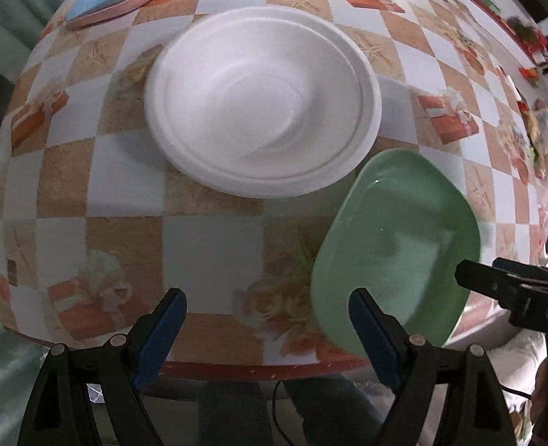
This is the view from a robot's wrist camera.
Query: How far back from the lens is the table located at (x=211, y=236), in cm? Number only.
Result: 16.0
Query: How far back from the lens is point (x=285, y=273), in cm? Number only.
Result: 16.6
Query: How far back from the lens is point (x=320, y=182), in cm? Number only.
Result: 14.9
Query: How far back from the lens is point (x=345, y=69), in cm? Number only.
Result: 15.9
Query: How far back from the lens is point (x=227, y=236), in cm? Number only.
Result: 16.2
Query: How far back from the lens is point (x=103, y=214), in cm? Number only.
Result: 14.9
